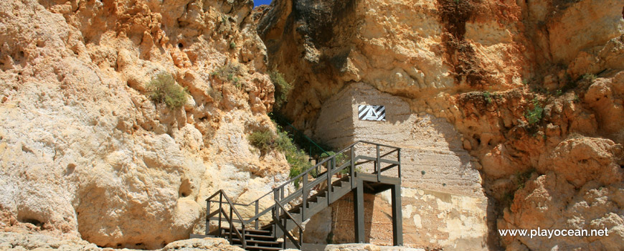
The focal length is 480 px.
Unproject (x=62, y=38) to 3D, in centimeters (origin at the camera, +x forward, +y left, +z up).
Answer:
(863, 447, 156)

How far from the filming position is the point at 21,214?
6551mm

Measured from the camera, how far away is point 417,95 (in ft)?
49.6

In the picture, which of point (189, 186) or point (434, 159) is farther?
point (434, 159)

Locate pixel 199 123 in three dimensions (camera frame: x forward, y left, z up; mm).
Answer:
(10961, 2547, 41)

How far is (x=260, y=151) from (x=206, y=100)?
6.04 ft

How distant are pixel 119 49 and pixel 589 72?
41.9ft

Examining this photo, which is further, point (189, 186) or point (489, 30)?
point (489, 30)

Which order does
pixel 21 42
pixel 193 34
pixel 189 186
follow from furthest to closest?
pixel 193 34 > pixel 189 186 > pixel 21 42

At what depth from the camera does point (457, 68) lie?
49.9ft

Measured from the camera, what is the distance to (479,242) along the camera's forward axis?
44.9ft

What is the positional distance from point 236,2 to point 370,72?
4604 millimetres

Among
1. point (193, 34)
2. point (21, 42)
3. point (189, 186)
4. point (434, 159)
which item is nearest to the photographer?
point (21, 42)

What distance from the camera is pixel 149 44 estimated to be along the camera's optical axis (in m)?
10.7

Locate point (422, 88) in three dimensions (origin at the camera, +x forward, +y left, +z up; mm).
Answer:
(14969, -3412, 1145)

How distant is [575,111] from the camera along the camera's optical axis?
13.7m

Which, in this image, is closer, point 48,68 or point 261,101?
point 48,68

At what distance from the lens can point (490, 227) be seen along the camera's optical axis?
14.0m

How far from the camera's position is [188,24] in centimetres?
1194

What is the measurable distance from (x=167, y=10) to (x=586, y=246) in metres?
11.6

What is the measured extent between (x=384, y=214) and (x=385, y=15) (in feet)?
20.5

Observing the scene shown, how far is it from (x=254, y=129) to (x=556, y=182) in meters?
8.17

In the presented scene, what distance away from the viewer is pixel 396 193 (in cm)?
1215
